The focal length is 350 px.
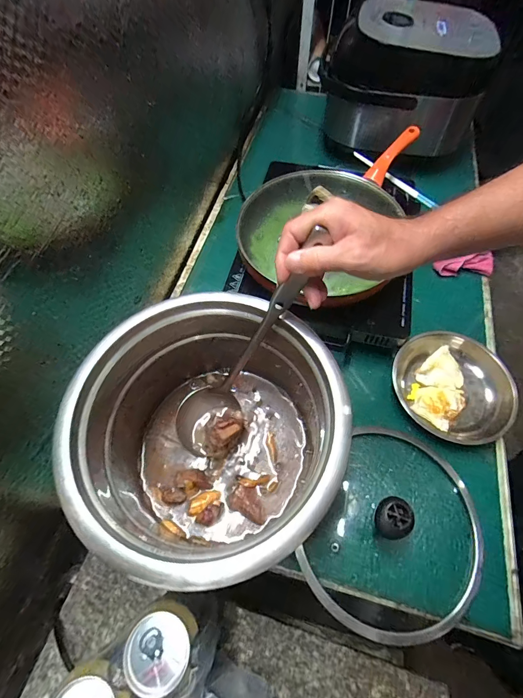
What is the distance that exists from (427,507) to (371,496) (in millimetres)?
77

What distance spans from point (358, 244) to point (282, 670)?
49.1 cm

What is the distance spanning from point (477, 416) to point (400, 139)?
55.5 centimetres

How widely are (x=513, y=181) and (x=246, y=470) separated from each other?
421 millimetres

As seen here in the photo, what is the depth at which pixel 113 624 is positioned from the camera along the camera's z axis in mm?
459

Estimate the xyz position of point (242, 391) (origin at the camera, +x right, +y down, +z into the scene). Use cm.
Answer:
(-2.8, 6.2, 52.6)

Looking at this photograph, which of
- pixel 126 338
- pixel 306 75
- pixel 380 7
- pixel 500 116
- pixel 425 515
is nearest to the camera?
pixel 126 338

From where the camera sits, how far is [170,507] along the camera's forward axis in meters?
0.45

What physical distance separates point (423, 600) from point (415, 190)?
0.68 meters

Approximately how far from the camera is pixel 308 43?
3.656 feet

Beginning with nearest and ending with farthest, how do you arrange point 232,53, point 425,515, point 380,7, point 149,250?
point 425,515, point 149,250, point 380,7, point 232,53

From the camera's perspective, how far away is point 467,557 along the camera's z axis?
0.45m

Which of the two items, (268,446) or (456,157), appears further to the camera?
(456,157)

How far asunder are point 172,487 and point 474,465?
430 mm

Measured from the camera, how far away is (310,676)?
42.9cm

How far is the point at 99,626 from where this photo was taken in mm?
456

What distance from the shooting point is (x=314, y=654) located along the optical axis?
1.437 feet

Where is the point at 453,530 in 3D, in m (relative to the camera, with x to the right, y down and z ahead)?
(0.251, 0.236, 0.464)

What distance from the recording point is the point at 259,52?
93.4 cm

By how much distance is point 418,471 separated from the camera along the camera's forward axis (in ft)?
1.61

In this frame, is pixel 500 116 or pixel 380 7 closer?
pixel 380 7

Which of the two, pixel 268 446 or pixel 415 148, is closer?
pixel 268 446

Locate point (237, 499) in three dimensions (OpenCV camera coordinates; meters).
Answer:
(-0.030, 0.186, 0.446)
